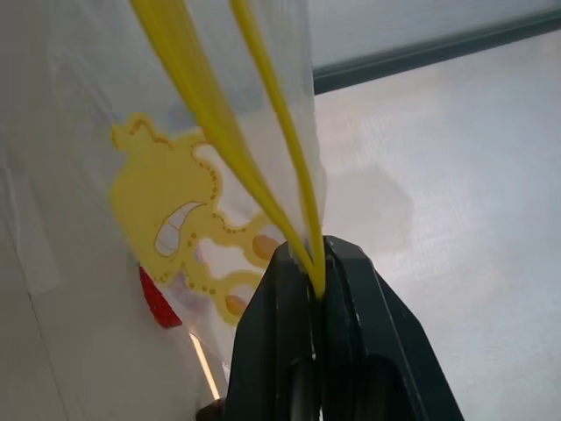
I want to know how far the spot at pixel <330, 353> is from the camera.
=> The camera sees the spot at pixel <330, 353> at a depth of 64 millimetres.
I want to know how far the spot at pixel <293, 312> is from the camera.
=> The camera sees the spot at pixel <293, 312> at a depth of 68 millimetres.
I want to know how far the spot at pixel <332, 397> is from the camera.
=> The camera sees the spot at pixel <332, 397> at a depth of 64 millimetres.
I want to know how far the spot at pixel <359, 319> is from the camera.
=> The camera sees the spot at pixel <359, 319> at a depth of 64 millimetres.
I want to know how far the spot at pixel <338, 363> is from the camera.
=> The camera sees the spot at pixel <338, 363> at a depth of 62 millimetres.
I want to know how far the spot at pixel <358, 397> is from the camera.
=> The camera sees the spot at pixel <358, 397> at a depth of 62 millimetres.
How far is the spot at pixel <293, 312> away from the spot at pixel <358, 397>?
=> The distance of the spot at pixel <293, 312> from the spot at pixel <358, 397> is about 19 millimetres.
